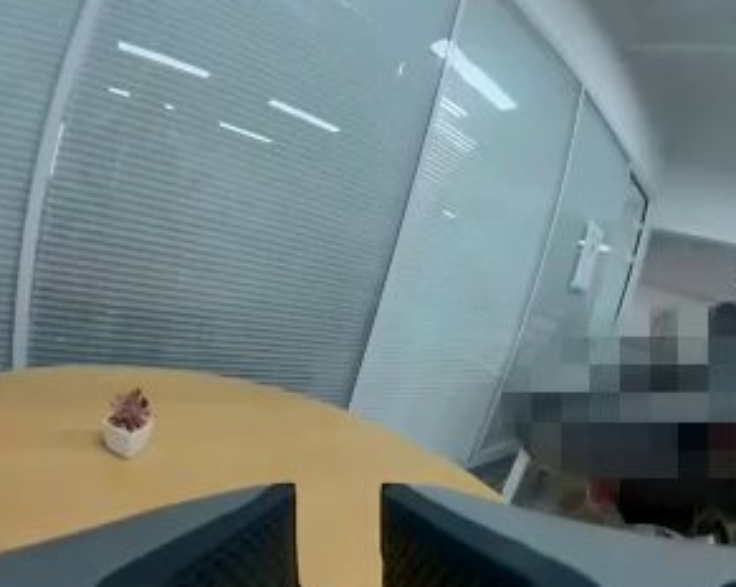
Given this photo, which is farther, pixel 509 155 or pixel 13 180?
pixel 509 155

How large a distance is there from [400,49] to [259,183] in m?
0.68

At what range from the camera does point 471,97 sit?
1.41m

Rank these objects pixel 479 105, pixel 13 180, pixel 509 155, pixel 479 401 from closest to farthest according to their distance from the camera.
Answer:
pixel 13 180
pixel 479 105
pixel 509 155
pixel 479 401

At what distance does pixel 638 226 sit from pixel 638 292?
2.804 feet

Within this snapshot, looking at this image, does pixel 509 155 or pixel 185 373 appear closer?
pixel 185 373

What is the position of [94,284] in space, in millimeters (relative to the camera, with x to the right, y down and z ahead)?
(-671, -24, 808)

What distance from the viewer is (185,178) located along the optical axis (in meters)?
0.88

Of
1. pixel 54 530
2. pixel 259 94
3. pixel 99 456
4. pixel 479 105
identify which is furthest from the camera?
pixel 479 105

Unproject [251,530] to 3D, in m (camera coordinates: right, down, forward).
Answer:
(-0.027, 0.057, 0.080)

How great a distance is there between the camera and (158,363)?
3.129 ft

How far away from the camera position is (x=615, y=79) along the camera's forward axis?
220.4 cm

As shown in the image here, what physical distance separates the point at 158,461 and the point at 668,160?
4.52m

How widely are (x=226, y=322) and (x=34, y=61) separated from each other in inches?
32.45

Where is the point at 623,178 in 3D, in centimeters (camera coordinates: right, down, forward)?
(197.1, -88.6, 260.3)

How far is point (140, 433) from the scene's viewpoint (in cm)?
43.5

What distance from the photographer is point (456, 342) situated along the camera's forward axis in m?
1.74

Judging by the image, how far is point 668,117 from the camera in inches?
120.96

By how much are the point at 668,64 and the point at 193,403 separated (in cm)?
416.0

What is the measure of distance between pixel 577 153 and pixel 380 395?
5.903 ft

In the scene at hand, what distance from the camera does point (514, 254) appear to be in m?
1.85

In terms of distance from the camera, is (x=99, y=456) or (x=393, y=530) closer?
(x=393, y=530)

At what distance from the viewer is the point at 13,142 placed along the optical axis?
2.009 feet
